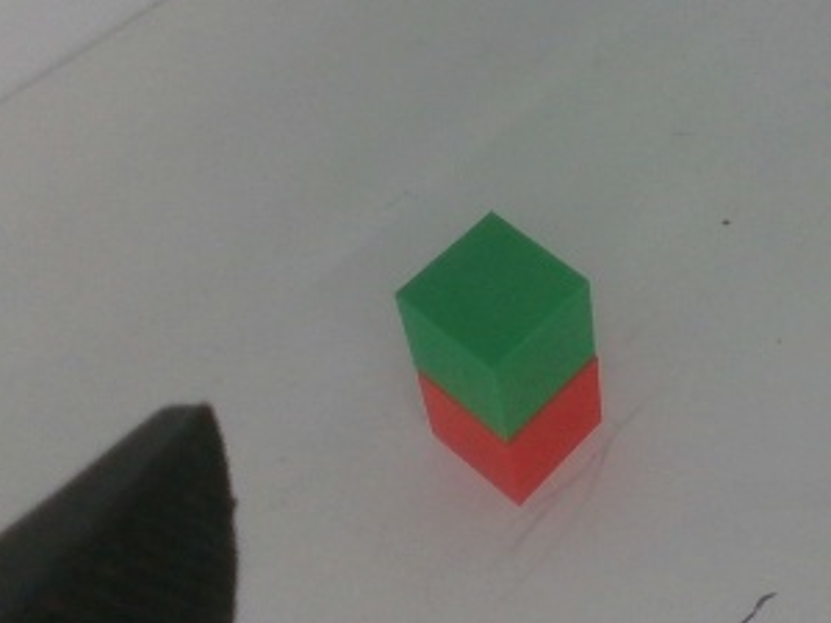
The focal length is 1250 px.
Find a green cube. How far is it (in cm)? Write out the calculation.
Position in the image: (499, 317)
Edge pixels: (434, 257), (562, 384)
Size in pixels = √((562 - 434)² + (384 - 257)²) = 180 px
Actual size ≈ 6.9 cm
Depth = focal length · actual size / size in pixels = 1250 · 6.9 / 180 = 47.9 cm
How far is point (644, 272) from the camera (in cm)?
59.7
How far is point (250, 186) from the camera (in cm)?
66.7
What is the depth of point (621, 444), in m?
0.537
